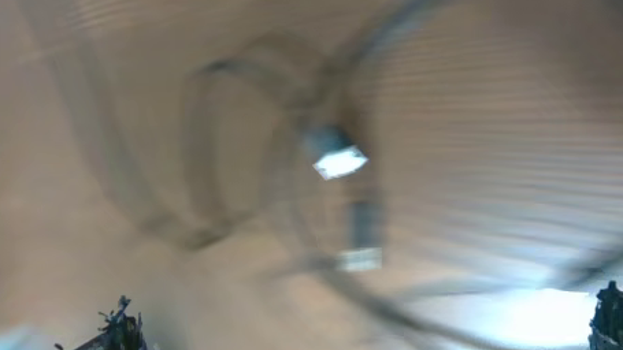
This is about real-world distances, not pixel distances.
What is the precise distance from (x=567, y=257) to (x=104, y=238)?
19.58 inches

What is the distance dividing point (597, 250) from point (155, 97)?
393 millimetres

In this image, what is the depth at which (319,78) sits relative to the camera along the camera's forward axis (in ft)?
0.937

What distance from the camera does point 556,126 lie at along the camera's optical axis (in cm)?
18.4

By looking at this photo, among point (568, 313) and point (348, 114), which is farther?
point (348, 114)

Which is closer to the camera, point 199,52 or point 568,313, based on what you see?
point 568,313

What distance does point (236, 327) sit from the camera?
35.4 cm

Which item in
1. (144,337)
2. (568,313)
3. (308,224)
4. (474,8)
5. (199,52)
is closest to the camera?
(568,313)

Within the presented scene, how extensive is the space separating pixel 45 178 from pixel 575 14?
2.322 ft

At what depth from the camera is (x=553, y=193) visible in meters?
0.185

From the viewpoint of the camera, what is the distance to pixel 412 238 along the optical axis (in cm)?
23.7

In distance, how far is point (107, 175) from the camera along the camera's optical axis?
1.724ft

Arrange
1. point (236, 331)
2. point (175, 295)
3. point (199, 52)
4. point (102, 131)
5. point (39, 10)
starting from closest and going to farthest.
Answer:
point (236, 331)
point (199, 52)
point (175, 295)
point (102, 131)
point (39, 10)

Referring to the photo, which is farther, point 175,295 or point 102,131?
point 102,131

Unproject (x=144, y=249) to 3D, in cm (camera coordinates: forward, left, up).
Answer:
(46.2, 16.6, -7.5)

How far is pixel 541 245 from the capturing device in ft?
0.618

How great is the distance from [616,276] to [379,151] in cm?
13.2

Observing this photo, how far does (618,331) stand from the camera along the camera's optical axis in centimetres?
7.5

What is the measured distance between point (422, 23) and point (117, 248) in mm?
421

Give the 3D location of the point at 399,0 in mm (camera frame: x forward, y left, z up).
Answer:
(242, -49, 96)

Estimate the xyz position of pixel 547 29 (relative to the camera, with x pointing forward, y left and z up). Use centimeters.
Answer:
(18.7, -10.4, 6.4)

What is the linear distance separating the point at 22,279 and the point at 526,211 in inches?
32.45

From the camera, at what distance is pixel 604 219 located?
17.0 centimetres
